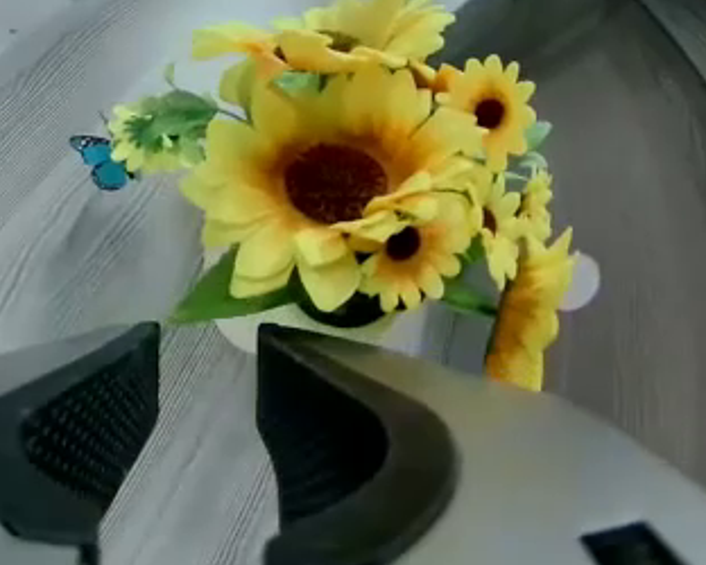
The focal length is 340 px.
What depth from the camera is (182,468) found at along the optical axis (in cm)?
18.6

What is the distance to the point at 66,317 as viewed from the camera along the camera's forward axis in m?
0.145

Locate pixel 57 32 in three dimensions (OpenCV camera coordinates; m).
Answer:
(-0.195, -0.167, 0.130)

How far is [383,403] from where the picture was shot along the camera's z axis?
0.083 m

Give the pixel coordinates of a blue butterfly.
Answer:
[93,159]

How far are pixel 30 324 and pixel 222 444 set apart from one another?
0.132 meters

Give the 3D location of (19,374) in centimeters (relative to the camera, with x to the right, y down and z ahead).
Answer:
(-6.9, 2.7, 5.4)

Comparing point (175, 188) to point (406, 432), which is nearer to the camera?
point (406, 432)

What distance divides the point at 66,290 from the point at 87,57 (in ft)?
0.543

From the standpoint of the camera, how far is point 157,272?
18.1cm

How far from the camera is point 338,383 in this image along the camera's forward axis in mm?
90

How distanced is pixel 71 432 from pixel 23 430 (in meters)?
0.018

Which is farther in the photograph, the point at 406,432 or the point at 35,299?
the point at 35,299

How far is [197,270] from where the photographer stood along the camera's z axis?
0.198 metres

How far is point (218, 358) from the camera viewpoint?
203 millimetres

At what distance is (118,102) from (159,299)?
0.137 metres

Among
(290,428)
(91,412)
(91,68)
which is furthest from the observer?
(91,68)

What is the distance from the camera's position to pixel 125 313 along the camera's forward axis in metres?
0.167
